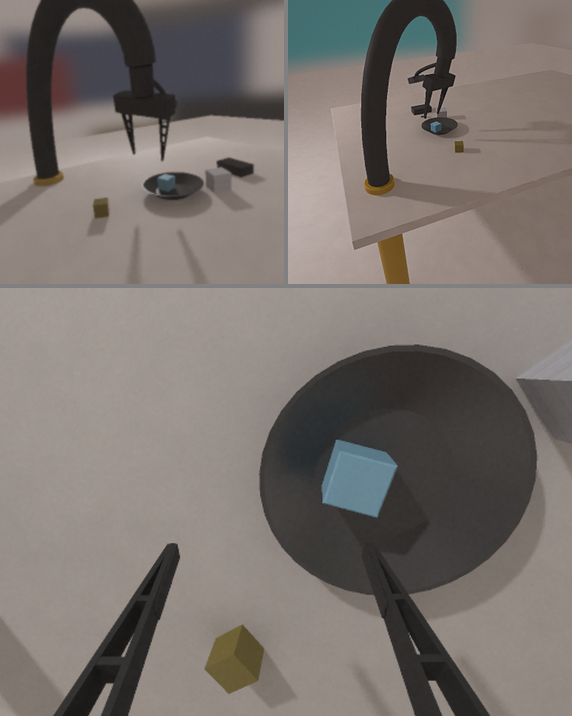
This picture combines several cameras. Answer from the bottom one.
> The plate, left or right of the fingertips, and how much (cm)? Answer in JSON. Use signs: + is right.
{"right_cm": 10.1}
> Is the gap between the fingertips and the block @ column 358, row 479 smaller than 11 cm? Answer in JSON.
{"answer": true}
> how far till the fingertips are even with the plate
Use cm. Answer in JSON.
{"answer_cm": 7.5}
